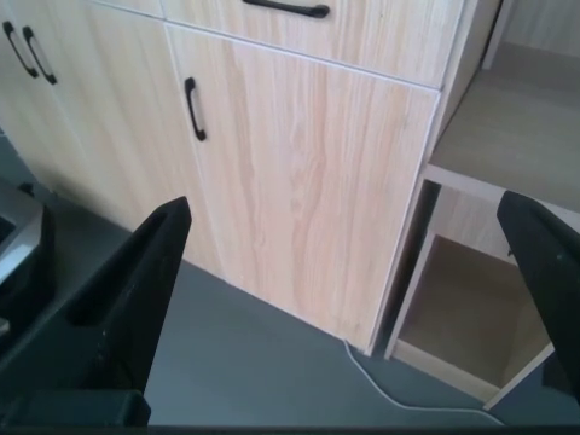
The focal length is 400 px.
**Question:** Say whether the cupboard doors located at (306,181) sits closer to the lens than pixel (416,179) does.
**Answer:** No

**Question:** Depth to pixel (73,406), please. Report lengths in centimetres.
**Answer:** 6.4cm

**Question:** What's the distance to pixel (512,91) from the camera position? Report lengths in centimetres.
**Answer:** 64.4cm

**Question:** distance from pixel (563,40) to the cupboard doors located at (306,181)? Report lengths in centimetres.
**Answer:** 53.9cm

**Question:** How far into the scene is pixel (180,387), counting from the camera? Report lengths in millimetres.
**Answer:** 976mm

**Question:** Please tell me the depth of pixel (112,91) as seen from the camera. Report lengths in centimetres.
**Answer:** 78.0cm

